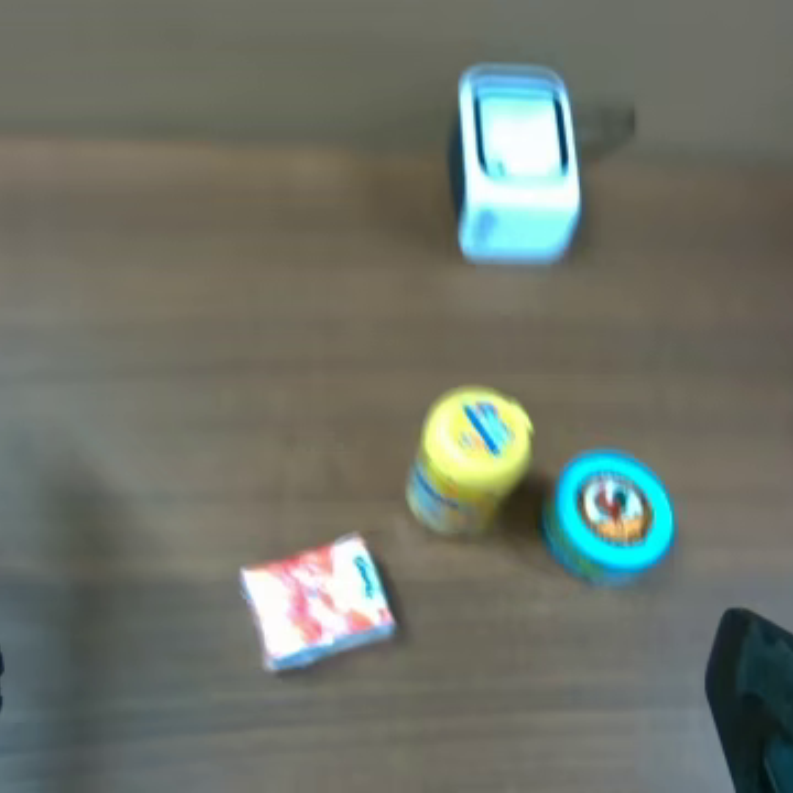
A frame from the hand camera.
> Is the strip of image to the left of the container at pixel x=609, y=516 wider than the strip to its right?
yes
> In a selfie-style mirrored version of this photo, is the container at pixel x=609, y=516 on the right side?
no
